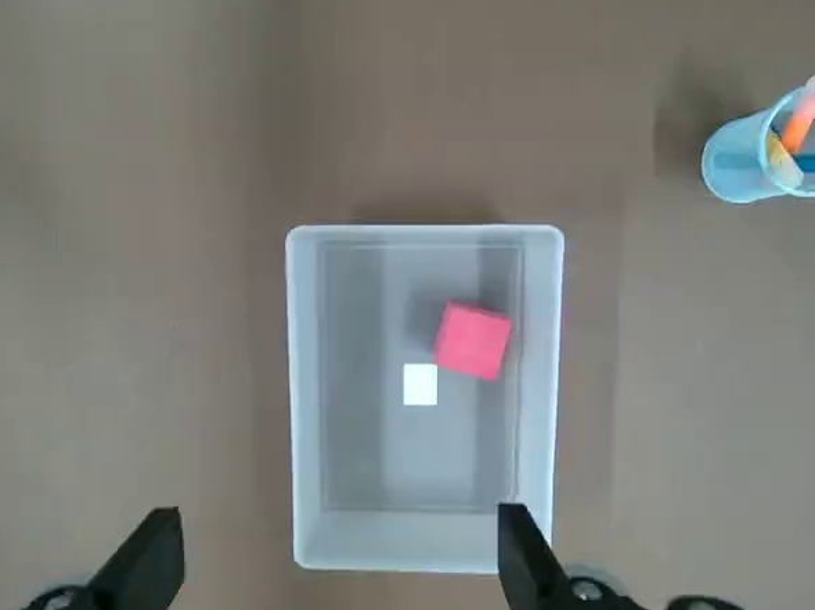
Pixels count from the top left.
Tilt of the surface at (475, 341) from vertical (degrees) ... 88
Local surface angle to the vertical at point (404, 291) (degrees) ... 90
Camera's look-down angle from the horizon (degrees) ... 85
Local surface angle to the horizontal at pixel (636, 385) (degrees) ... 0
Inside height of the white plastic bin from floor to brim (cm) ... 8.8
